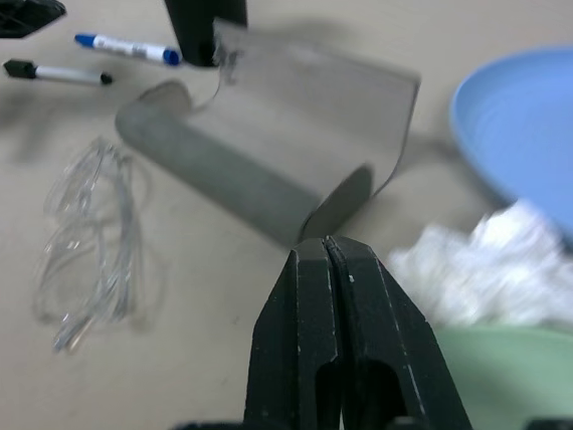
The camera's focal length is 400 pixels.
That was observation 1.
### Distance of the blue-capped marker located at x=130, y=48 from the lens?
335 mm

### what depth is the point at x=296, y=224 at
177 mm

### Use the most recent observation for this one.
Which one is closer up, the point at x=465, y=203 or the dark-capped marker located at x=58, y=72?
the point at x=465, y=203

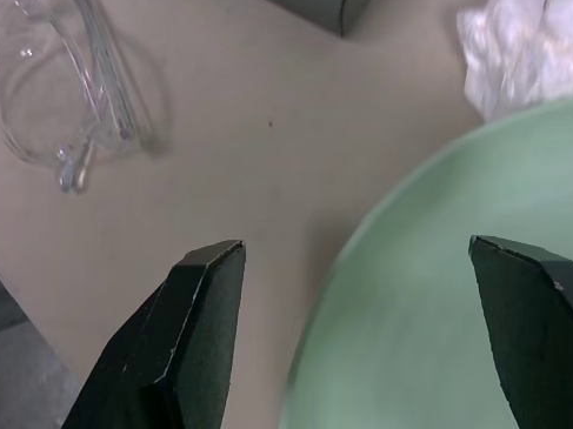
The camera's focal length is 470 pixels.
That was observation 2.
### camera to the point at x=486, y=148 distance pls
128 mm

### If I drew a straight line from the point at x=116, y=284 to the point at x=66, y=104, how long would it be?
68 mm

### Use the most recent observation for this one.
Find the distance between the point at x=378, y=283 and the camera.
135 mm

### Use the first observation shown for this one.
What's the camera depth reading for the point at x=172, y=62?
323 mm

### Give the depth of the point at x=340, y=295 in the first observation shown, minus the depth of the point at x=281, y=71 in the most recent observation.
-92 mm

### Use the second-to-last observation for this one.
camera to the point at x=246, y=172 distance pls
197 mm

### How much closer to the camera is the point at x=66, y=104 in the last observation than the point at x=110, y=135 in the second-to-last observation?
107 mm

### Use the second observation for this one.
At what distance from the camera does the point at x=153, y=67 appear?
171 mm

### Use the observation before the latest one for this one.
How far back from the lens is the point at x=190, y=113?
275 mm

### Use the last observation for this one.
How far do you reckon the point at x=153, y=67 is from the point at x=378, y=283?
112 mm

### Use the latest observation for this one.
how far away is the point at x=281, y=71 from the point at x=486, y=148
75 mm

